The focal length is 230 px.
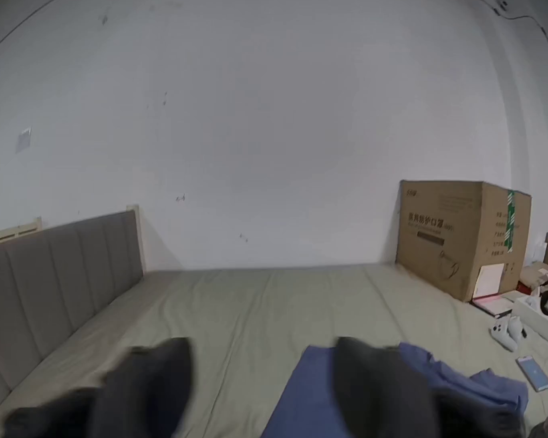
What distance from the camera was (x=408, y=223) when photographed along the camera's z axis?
1167mm

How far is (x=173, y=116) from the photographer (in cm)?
107.9

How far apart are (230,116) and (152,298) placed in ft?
3.11

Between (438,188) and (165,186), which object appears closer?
(438,188)

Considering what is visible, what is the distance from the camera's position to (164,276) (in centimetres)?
106.7

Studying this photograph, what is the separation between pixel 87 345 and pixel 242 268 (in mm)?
829

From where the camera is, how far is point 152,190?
1.12 meters

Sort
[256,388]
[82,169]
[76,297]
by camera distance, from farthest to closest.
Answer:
[82,169], [76,297], [256,388]

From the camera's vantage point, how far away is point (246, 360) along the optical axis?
47.7 centimetres

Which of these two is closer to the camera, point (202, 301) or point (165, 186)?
point (202, 301)

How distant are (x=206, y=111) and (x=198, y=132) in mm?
124

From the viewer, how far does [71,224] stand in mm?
577

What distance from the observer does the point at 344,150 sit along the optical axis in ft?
3.89

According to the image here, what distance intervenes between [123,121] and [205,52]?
1.991 ft

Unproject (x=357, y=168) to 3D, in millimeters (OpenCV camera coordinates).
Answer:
(463, -286, 1206)

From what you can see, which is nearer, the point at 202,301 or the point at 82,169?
the point at 202,301

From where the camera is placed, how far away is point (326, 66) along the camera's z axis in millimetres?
1105

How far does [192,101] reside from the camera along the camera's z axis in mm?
1079

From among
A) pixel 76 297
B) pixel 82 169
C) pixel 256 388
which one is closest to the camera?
pixel 256 388

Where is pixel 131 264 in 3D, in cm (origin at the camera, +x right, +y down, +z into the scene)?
(-70.2, 21.1, 96.8)

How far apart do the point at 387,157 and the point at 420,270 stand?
2.138ft

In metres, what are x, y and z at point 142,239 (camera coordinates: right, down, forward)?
(-0.737, 0.099, 1.133)

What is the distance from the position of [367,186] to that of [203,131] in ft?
3.06
